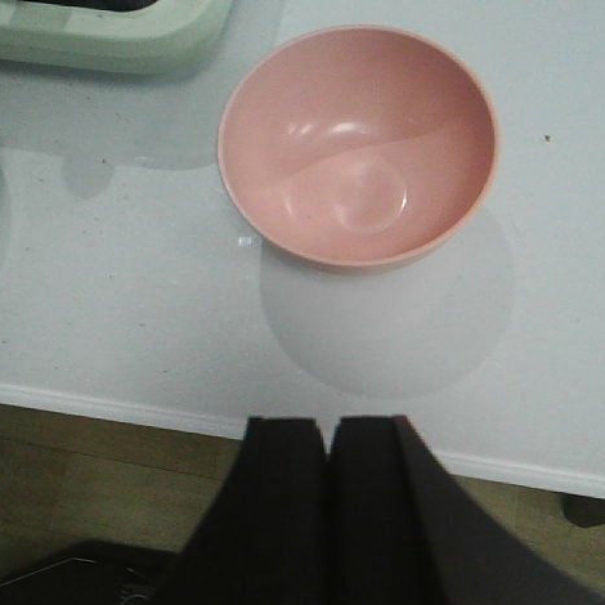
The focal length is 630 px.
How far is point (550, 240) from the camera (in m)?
0.339
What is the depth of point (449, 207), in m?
0.312
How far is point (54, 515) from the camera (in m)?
1.046
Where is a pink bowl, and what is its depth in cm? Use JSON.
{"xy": [355, 140], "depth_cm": 35.7}
